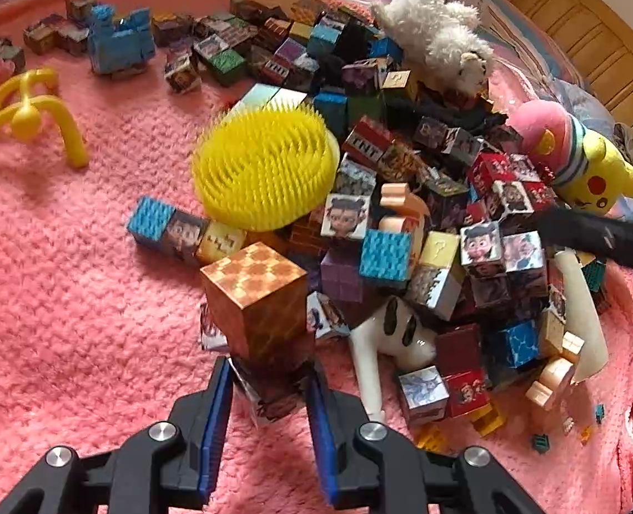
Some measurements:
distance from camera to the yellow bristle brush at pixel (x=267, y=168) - 16 cm
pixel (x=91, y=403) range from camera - 11 cm
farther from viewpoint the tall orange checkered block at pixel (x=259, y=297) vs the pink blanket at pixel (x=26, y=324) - the pink blanket
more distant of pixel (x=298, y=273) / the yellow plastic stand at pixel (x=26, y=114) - the yellow plastic stand at pixel (x=26, y=114)
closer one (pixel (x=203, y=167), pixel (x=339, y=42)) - pixel (x=203, y=167)
